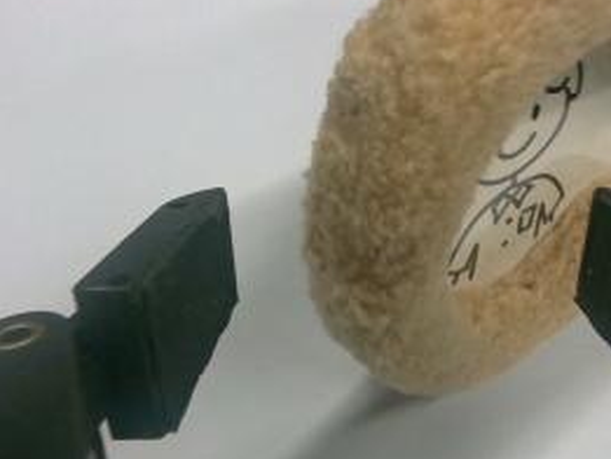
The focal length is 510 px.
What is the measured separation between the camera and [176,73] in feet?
0.78

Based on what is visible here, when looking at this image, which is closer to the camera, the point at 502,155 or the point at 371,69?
the point at 371,69

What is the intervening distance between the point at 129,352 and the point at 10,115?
0.18m

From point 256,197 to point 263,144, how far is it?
0.095 ft

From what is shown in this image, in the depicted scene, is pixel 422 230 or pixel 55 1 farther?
pixel 55 1

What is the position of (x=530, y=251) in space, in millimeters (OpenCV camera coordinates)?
(70, 7, 149)

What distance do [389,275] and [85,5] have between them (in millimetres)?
238

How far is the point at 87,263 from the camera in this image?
179 mm

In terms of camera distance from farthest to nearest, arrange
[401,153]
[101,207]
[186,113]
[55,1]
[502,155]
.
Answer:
[55,1] → [186,113] → [101,207] → [502,155] → [401,153]

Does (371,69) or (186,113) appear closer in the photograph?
(371,69)

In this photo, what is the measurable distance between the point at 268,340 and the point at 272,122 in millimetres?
100

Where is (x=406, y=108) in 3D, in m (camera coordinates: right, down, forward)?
(0.017, -0.020, 0.082)

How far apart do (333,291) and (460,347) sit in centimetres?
4.4

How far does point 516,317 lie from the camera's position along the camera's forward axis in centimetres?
14.0

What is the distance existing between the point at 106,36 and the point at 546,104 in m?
0.21

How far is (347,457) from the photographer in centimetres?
14.4

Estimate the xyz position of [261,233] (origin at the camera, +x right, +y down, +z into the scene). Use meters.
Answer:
(-0.015, 0.001, 0.189)

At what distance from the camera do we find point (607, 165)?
152 mm

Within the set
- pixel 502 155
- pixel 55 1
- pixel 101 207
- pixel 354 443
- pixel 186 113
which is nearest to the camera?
pixel 502 155

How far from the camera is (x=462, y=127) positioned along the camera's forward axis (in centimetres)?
8.1

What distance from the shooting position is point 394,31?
0.272 ft

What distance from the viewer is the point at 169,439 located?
0.15 metres

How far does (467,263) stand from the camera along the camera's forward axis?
0.434 ft
